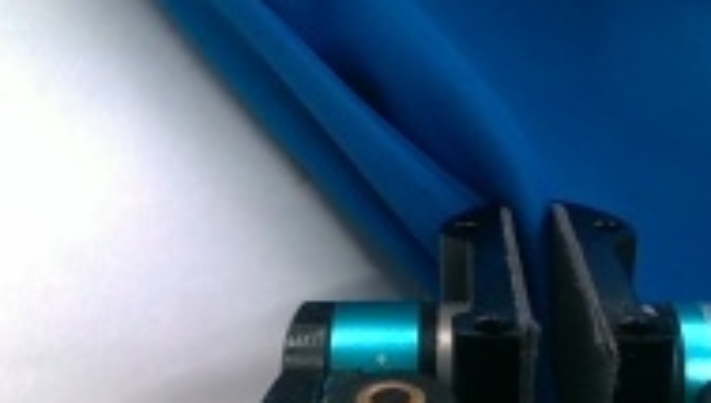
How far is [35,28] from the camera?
0.434 ft

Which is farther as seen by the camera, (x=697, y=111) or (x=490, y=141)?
(x=697, y=111)

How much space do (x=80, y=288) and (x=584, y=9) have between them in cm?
11.2

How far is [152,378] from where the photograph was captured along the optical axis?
0.347 ft

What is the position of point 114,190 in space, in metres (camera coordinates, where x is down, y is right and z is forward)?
(-0.001, -0.033, 0.120)

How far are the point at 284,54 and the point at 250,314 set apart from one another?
0.036 meters

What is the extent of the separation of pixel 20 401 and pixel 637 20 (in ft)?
0.444

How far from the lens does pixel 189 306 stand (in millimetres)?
112

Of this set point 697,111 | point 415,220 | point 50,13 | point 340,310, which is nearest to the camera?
point 340,310

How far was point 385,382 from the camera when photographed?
75 mm

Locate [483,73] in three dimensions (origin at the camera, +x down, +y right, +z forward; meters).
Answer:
(-0.023, 0.023, 0.146)

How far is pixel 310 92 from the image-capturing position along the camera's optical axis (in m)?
0.113

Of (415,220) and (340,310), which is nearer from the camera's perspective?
(340,310)

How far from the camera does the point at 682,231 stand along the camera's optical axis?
0.477ft

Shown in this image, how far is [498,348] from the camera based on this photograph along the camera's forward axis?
3.11 inches

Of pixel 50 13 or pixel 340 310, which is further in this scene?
pixel 50 13

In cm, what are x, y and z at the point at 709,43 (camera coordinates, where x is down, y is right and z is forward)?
(-3.5, 7.7, 17.2)

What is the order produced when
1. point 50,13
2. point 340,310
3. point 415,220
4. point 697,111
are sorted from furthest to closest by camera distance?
point 697,111 → point 50,13 → point 415,220 → point 340,310

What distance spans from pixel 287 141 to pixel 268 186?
1.2cm

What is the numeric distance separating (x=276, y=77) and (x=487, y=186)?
0.034 meters

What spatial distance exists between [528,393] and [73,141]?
76mm

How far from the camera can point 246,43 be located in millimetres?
120

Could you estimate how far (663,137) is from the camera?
6.20 inches
